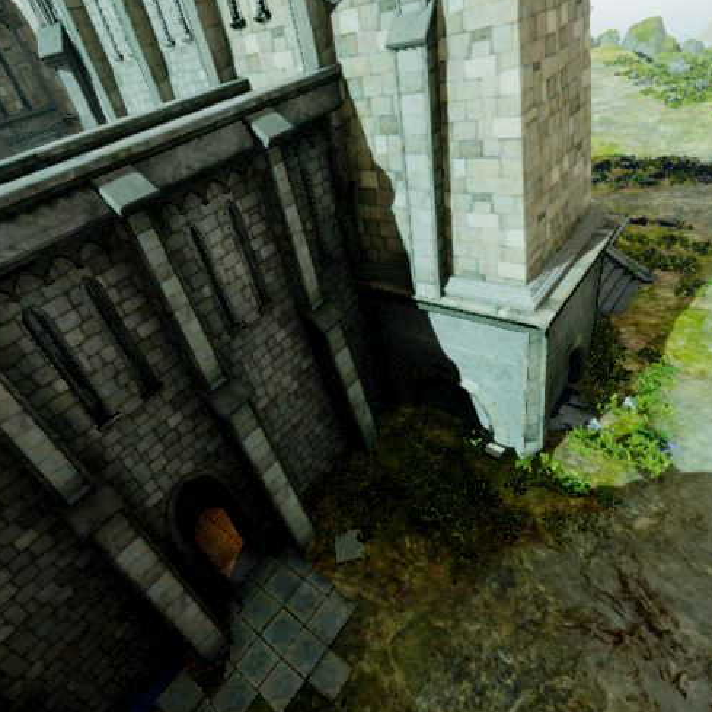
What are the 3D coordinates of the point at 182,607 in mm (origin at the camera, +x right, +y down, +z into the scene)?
(-3701, 5339, 9887)

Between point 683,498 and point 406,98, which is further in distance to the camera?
point 683,498

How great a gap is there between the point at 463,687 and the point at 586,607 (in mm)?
3141

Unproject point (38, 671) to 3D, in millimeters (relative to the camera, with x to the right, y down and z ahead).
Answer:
(-5939, 5887, 8591)

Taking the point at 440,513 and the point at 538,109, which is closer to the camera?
the point at 538,109

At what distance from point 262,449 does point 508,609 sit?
21.6 ft

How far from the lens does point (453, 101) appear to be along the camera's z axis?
917 centimetres

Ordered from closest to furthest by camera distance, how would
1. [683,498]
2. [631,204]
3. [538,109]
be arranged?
[538,109], [683,498], [631,204]

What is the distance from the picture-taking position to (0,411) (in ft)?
22.1

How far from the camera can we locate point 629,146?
3009 centimetres

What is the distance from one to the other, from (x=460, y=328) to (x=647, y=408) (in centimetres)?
654

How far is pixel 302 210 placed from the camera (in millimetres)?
10960

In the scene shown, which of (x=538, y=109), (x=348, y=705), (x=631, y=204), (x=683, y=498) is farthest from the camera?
(x=631, y=204)

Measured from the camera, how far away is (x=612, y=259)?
63.1 ft

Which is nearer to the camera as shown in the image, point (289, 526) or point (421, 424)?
point (289, 526)

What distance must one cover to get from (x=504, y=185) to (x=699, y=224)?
17941 millimetres

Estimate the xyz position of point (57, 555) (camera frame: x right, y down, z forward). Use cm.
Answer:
(-549, 365, 840)

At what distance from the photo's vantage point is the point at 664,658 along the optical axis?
959 centimetres

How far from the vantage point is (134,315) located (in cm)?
842

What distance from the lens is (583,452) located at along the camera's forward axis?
13.0 metres

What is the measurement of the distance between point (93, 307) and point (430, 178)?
23.1ft

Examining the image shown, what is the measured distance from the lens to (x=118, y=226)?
7.52 metres

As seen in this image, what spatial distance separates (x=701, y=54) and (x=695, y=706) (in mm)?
49173
